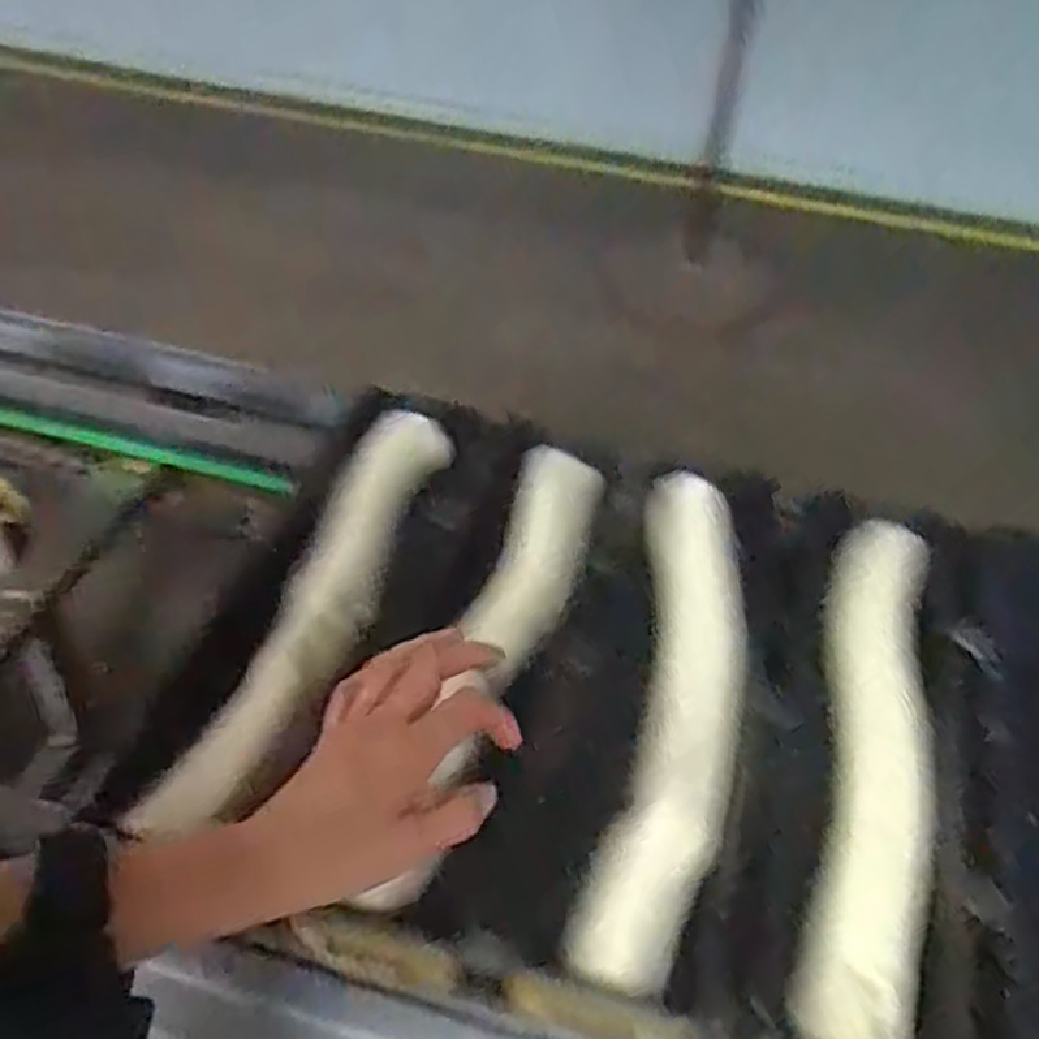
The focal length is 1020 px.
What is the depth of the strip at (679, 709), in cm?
57.8
